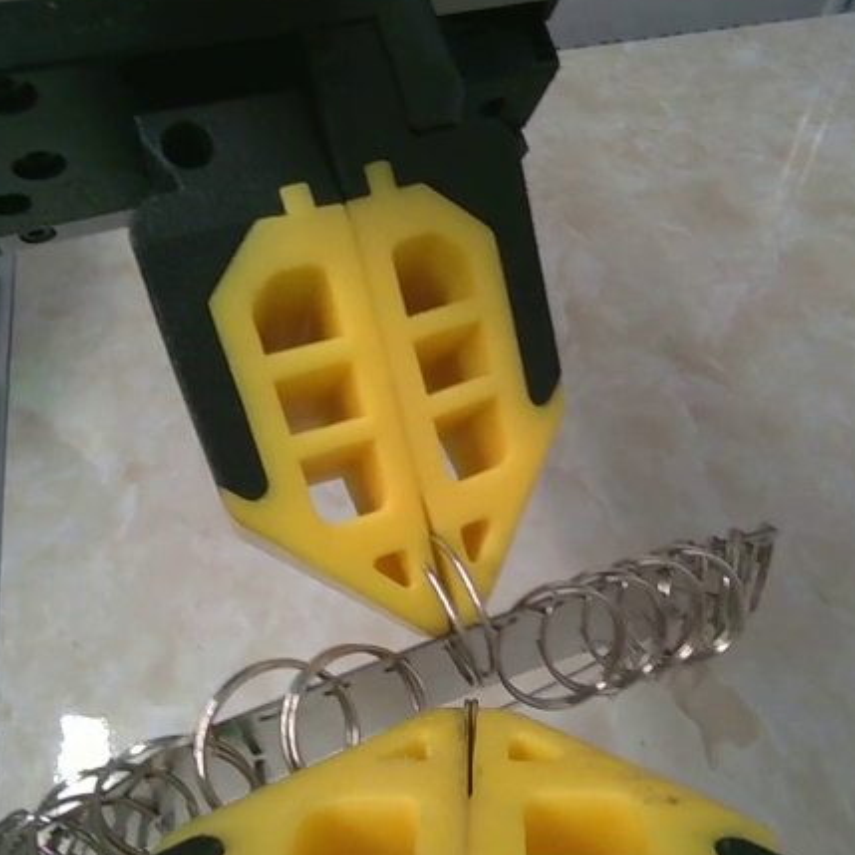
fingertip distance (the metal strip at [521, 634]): 3.7 cm.
